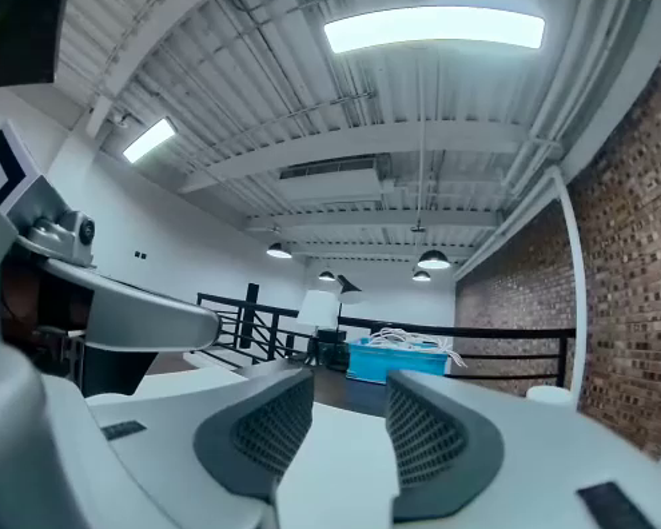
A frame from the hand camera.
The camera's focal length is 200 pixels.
Between the point at x=414, y=243 and the point at x=517, y=242, the nearer to the camera turns out to be the point at x=517, y=242.
The real-world distance between the point at x=517, y=242 and the point at x=187, y=166 is approximately 504 cm.
The point at x=358, y=378 and the point at x=439, y=139 are 203 cm apart.
As for the point at x=439, y=139 and the point at x=358, y=378, the farther away is the point at x=439, y=139.
